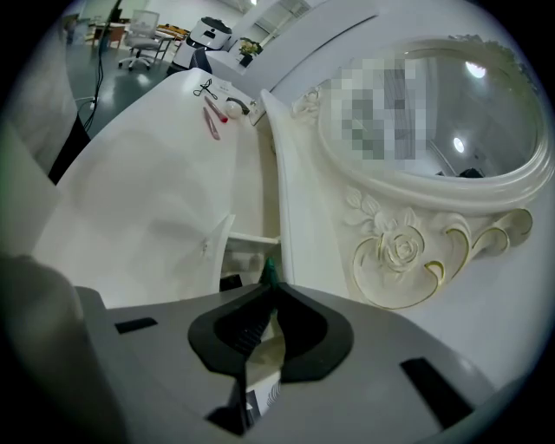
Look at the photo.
Operator: Can you tell if the point at x=261, y=104 is more than 600 millimetres away from the camera?
Robot: No
Operator: Estimate depth: the point at x=342, y=266. I need it in millimeters. Roughly is fine. Write numbers in words.
Robot: Two hundred four millimetres
Operator: From the camera, how far is the point at x=282, y=133? I need it in millimeters. Roughly is fine. Write numbers in words.
Robot: Two hundred sixty-two millimetres
Operator: How far away does the point at x=187, y=186 sit from the point where this was shot? I need it in millimeters. Roughly is fine. Write numbers in words.
Robot: One hundred sixty-eight millimetres
Operator: Depth of the point at x=319, y=114 from the viewer? I need it in millimeters. Roughly is fine. Write numbers in words.
Robot: Three hundred five millimetres
Operator: How much distance separates the camera from the point at x=381, y=301? I need it in millimeters. Roughly is fine. Write numbers in words.
Robot: One hundred forty-four millimetres
